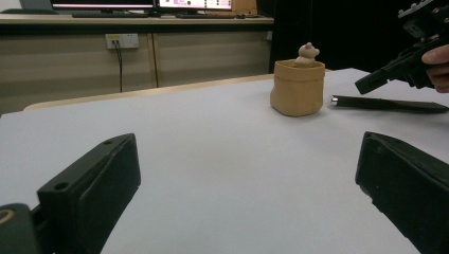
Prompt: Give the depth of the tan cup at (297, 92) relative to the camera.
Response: 344 millimetres

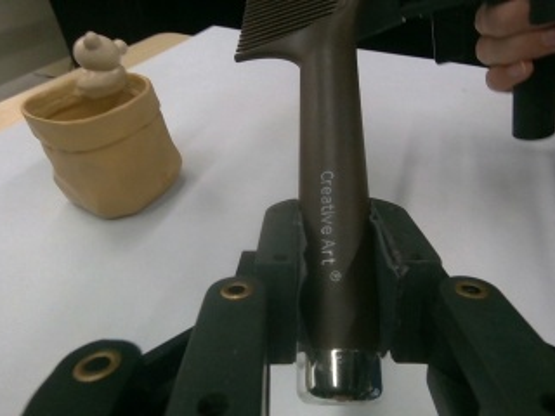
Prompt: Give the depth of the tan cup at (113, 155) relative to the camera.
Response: 232 millimetres

